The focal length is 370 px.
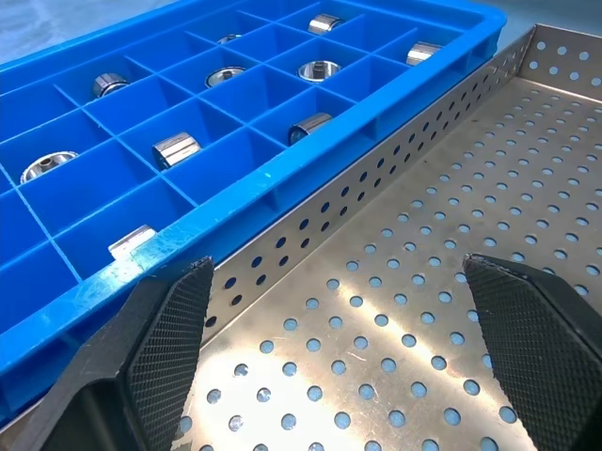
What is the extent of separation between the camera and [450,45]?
0.880 feet

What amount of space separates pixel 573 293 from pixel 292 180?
13.6cm

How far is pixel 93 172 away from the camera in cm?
22.2

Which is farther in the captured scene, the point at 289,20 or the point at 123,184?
the point at 289,20

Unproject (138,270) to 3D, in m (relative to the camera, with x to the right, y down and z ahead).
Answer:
(-0.060, 0.018, 0.144)

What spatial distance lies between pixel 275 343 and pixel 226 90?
0.18 meters

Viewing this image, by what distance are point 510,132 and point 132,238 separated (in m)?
0.28

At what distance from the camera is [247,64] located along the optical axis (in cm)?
29.4

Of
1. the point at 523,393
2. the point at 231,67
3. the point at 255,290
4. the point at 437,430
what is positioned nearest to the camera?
the point at 523,393

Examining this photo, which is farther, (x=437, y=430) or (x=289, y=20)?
(x=289, y=20)

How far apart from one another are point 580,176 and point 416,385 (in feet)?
0.64

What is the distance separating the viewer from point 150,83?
0.28m

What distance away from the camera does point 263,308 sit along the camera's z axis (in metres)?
0.21

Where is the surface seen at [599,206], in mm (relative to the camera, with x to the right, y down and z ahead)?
(196, -12, 236)

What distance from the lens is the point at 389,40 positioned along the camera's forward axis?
1.077ft

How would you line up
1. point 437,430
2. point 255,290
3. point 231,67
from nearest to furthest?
point 437,430 → point 255,290 → point 231,67

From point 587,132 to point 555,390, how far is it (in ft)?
0.97

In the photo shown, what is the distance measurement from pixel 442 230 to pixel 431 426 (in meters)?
0.12

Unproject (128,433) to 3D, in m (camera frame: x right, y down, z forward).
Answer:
(-0.027, 0.035, 0.061)

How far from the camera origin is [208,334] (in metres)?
0.19

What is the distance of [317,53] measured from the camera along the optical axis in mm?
311

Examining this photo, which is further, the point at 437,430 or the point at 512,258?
the point at 512,258

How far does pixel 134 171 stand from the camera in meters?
0.23
